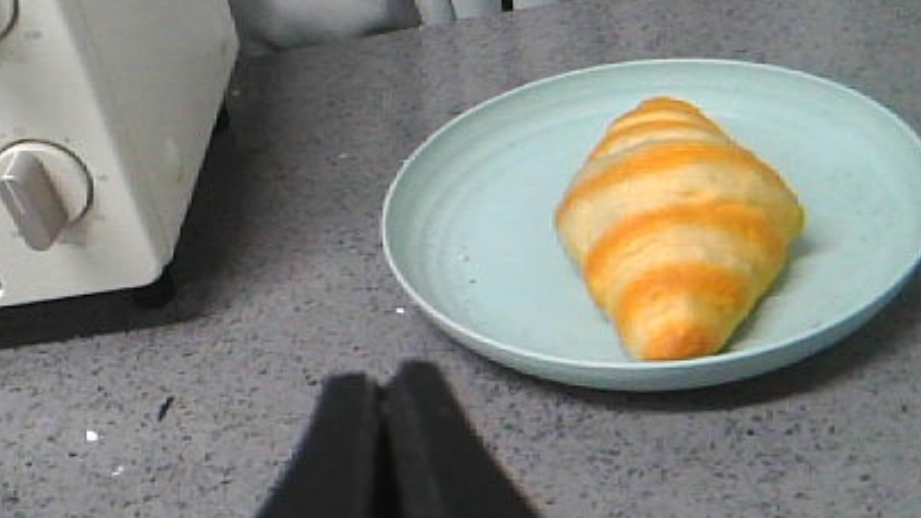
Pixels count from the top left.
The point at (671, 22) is 0.0cm above the counter.
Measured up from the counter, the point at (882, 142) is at 2.0cm.
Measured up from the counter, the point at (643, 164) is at 5.0cm.
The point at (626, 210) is 4.2cm above the counter.
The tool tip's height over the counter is 17.6cm.
